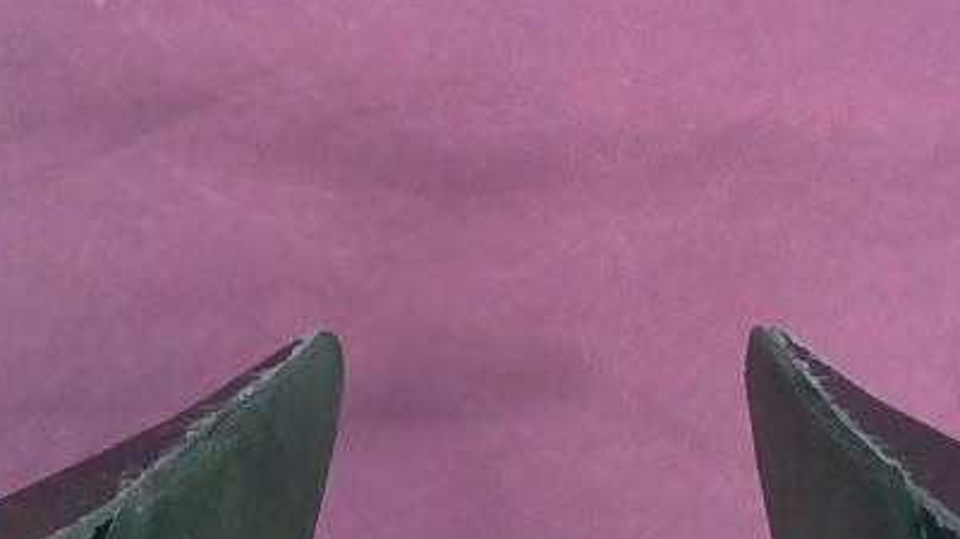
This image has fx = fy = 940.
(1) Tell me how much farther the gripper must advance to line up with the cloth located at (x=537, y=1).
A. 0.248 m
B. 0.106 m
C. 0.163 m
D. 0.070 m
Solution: B. 0.106 m
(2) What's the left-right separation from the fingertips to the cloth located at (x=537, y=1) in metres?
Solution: Left by 0.006 m
